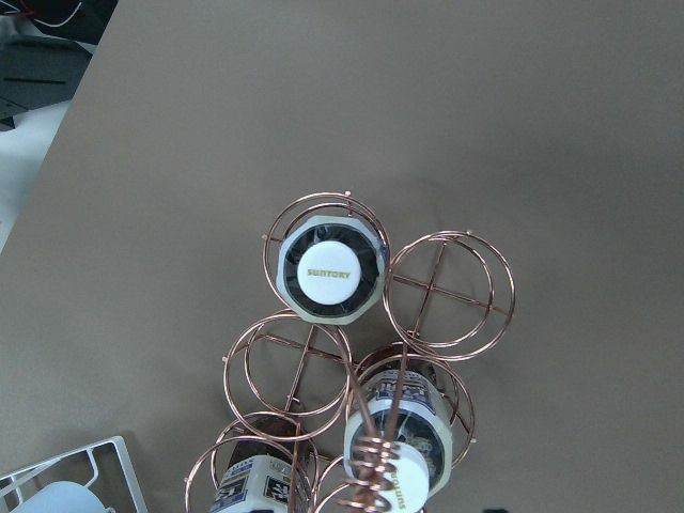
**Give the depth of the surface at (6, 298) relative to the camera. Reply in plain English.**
Its depth is about 18.5 in.

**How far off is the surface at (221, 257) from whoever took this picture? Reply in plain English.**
18.1 in or so.

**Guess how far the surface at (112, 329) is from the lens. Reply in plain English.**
Close to 18.3 in.

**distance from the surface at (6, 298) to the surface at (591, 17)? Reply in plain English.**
Just about 23.7 in.

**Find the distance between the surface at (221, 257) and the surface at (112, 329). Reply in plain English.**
approx 4.9 in

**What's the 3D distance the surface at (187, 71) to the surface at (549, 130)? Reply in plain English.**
Estimated: 13.3 in.

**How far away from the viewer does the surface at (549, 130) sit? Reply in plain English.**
17.6 in or so.

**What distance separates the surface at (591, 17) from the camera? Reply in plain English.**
Somewhere near 17.6 in.

